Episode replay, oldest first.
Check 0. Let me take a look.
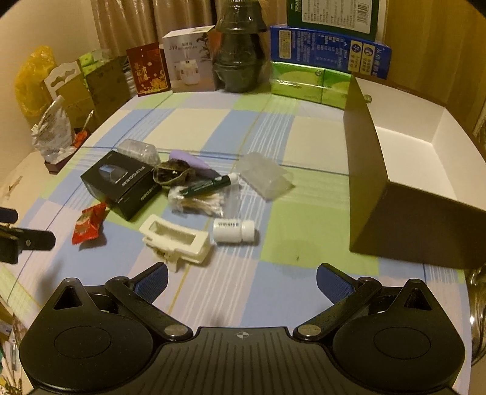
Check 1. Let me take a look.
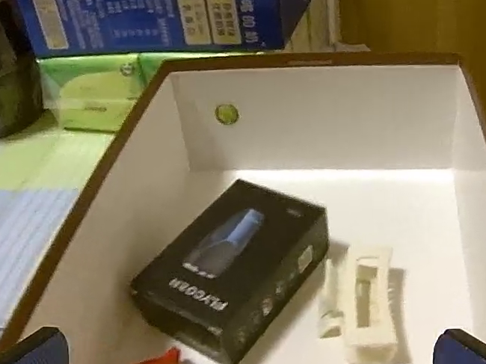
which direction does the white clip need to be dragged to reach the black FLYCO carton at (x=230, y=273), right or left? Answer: left
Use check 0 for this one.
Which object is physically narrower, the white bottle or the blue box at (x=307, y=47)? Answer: white bottle
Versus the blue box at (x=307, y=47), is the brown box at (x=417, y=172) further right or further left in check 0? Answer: right
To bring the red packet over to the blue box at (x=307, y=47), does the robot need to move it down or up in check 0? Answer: up
